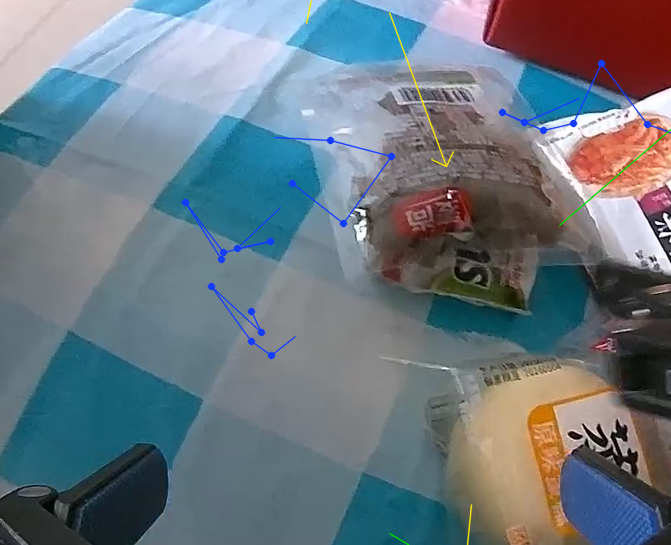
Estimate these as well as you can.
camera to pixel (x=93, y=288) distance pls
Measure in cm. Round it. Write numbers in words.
twenty-one centimetres
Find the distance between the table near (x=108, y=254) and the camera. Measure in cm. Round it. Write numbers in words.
twenty-two centimetres
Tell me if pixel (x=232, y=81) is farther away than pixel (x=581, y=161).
yes
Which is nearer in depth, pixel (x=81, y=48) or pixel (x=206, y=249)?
pixel (x=206, y=249)
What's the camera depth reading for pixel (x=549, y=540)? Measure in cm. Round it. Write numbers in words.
fourteen centimetres
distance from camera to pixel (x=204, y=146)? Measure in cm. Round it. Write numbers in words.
twenty-four centimetres
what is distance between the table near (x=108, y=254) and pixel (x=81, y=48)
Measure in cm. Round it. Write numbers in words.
thirteen centimetres
